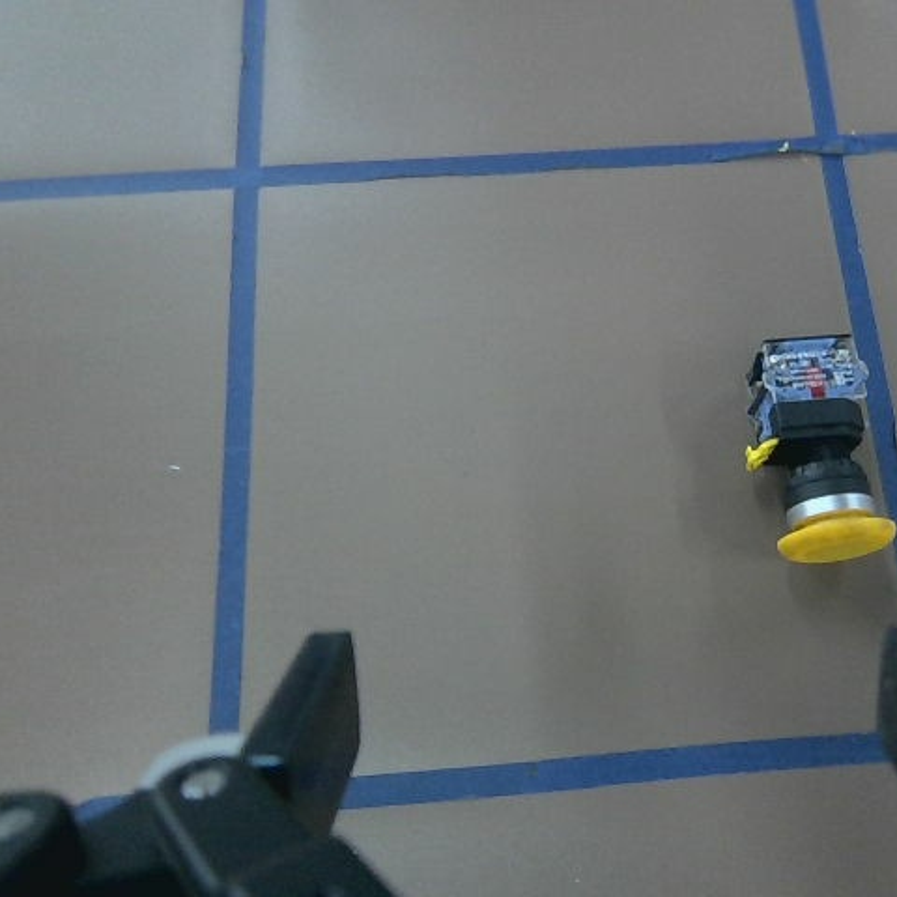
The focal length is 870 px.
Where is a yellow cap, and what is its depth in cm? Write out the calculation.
Position in the image: (847, 533)
Endpoints: (778, 546), (896, 527)
Apparent size = √((896 − 778)² + (546 − 527)²) = 120 px
Physical size ≈ 3.8 cm
Depth = focal length × physical size ÷ apparent size = 870 × 3.8 ÷ 120 = 27.6 cm
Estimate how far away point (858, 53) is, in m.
0.383
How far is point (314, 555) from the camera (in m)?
0.307
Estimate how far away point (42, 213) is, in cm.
34.8
